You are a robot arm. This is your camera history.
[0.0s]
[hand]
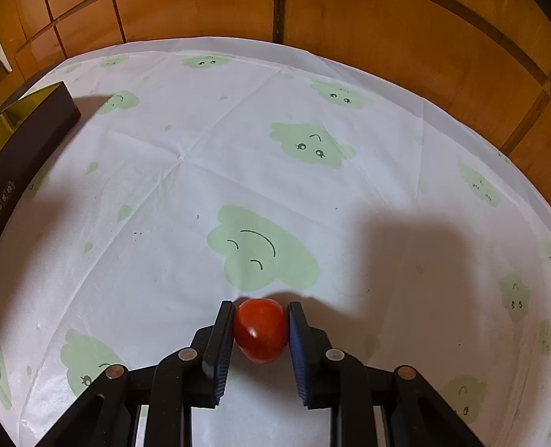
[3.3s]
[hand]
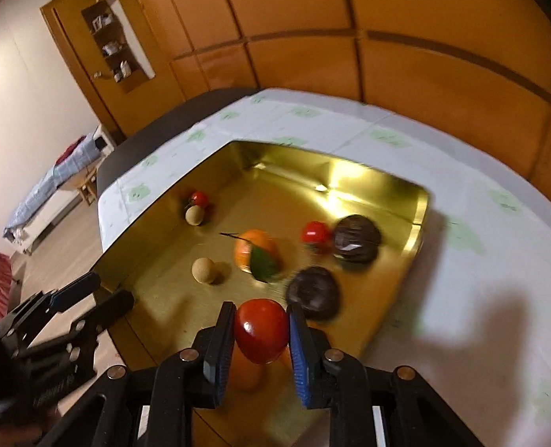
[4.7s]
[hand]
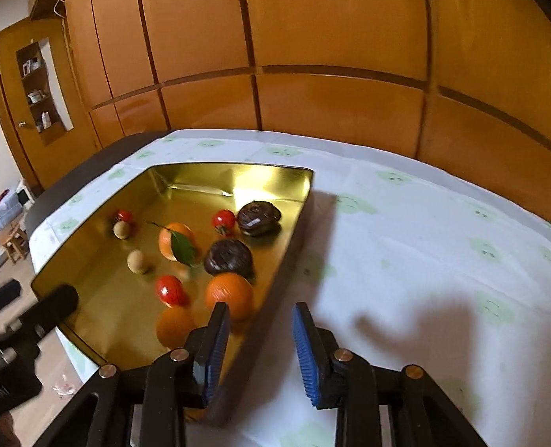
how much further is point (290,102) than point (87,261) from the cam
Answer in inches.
~9.3 in.
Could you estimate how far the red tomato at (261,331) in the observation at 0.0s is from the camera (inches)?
~3.9 in.
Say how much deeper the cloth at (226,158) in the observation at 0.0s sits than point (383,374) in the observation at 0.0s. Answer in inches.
~3.9 in.
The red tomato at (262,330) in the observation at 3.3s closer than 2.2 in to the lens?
No.
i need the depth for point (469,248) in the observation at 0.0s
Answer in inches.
~5.9 in.
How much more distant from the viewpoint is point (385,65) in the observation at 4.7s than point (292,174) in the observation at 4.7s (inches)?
~2.1 in.
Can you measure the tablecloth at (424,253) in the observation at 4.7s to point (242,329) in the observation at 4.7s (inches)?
~8.5 in.
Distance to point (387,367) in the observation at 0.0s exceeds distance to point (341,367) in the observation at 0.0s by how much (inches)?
~1.6 in.
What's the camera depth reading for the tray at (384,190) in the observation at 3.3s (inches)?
~9.0 in.
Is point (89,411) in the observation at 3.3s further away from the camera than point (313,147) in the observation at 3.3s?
No.
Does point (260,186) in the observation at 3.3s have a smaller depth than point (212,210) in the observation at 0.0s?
No.
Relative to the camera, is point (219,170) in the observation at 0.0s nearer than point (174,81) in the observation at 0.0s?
Yes.
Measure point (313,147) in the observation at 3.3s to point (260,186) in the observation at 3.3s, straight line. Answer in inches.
~4.4 in.
